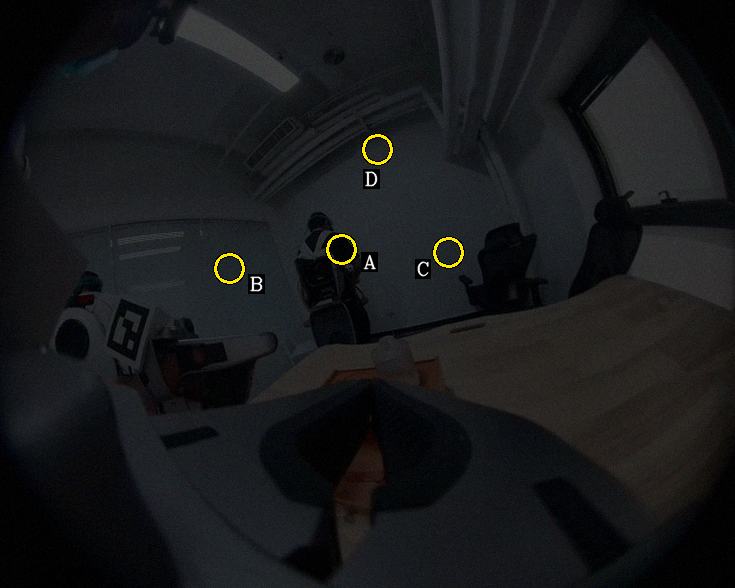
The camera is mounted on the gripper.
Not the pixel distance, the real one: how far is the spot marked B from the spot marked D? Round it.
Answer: 2.5 m.
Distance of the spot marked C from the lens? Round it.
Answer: 1.9 m.
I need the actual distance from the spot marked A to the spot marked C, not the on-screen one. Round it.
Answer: 1.3 m.
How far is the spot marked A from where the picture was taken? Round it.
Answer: 1.3 m.
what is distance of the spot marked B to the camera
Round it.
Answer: 1.8 m.
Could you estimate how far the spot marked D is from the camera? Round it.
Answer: 1.9 m.
